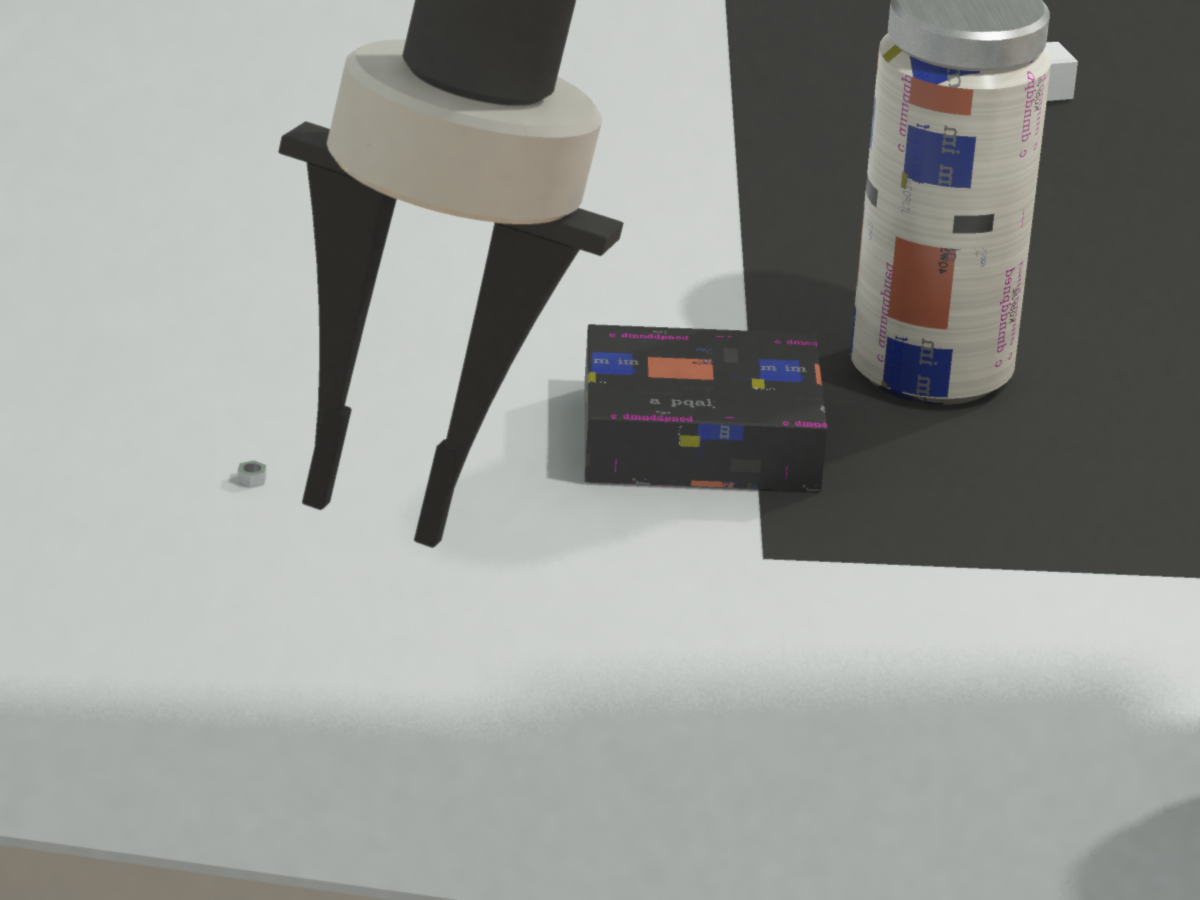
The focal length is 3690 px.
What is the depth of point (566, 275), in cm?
146.5
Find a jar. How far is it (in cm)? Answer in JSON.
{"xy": [950, 196], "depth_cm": 133.7}
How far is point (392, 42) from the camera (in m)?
1.062
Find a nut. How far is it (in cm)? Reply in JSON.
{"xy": [251, 473], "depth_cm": 130.8}
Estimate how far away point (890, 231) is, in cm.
135.6
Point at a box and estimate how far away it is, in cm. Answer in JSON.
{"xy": [703, 408], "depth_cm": 131.9}
